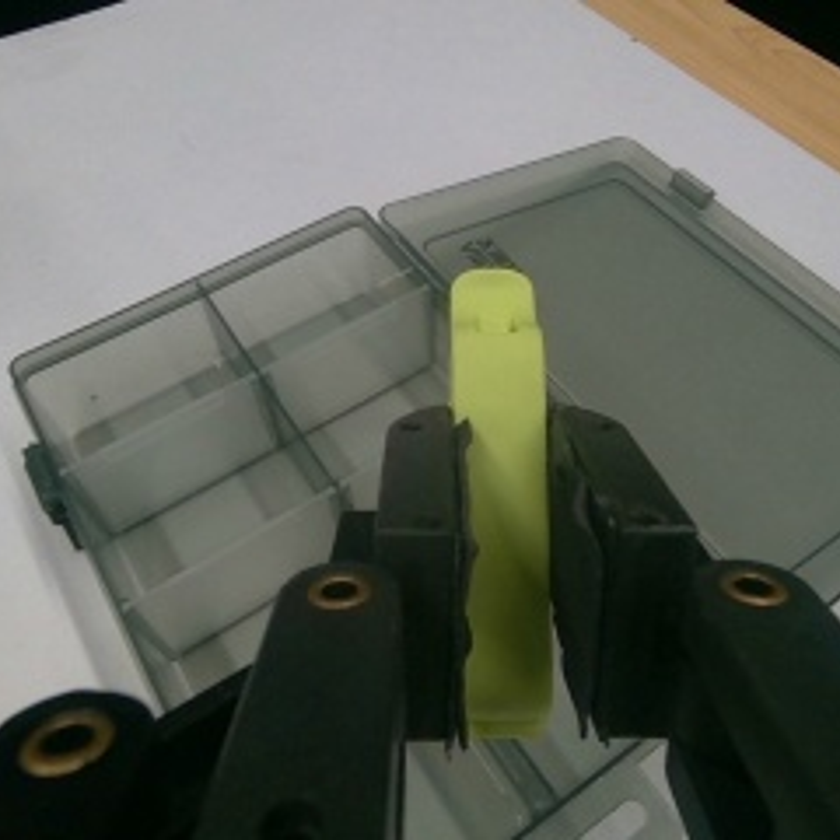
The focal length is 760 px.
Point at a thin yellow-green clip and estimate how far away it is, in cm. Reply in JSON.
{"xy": [502, 488], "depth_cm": 9.1}
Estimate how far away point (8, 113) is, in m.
0.375
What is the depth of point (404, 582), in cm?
7.3
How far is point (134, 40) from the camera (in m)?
0.411
